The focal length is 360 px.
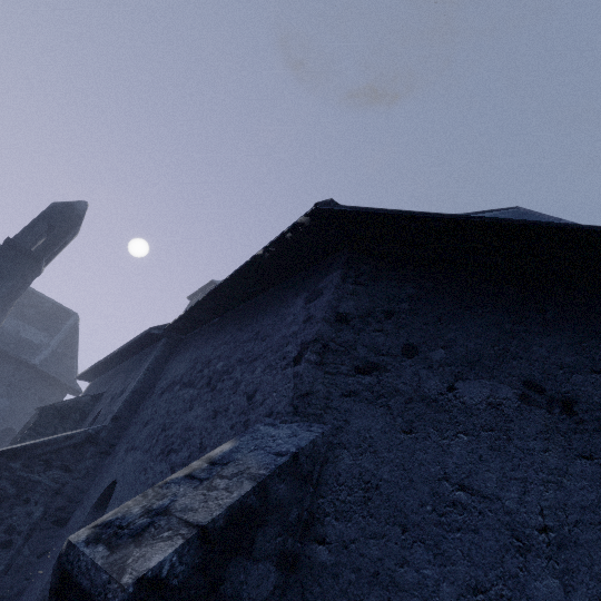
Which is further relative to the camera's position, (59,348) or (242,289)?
(59,348)

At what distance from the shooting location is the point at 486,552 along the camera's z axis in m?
2.24

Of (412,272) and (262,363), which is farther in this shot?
(262,363)

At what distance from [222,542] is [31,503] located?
671 cm

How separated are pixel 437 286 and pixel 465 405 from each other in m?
1.25

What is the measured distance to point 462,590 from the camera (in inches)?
85.2

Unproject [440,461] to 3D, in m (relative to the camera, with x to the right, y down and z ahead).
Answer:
(1.05, 1.21, 2.62)

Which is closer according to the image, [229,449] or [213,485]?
[213,485]

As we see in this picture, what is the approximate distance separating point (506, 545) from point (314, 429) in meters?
1.48

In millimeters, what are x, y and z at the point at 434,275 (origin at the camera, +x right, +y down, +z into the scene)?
(1420, -260, 3670)

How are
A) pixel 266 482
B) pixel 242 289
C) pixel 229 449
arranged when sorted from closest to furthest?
pixel 266 482 → pixel 229 449 → pixel 242 289

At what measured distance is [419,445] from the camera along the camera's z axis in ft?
8.92

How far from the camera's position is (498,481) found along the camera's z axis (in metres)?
2.46

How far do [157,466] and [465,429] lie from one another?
3.98 metres

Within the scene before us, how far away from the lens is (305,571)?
2412 millimetres

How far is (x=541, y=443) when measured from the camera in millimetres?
2534

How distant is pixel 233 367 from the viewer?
4.83m

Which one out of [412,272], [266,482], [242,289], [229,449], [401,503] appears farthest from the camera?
[242,289]

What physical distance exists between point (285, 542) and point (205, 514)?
28.0 inches

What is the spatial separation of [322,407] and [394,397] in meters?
0.63

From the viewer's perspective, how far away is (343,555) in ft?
7.92

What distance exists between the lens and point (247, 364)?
4497 millimetres

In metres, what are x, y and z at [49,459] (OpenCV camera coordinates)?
(-4.60, 2.93, 6.87)
